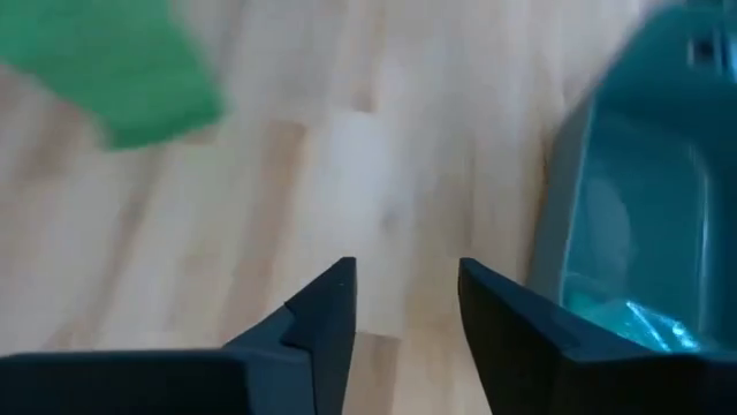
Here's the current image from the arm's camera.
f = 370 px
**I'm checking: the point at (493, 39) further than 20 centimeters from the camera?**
Yes.

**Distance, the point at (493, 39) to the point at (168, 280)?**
My estimate is 34.6 centimeters.

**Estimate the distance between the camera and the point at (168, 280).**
26.6 centimeters, roughly.

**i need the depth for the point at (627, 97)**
About 30.1 centimeters.

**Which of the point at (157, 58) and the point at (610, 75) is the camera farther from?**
The point at (157, 58) is more distant.

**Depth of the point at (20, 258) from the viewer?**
Its depth is about 26.0 centimeters.

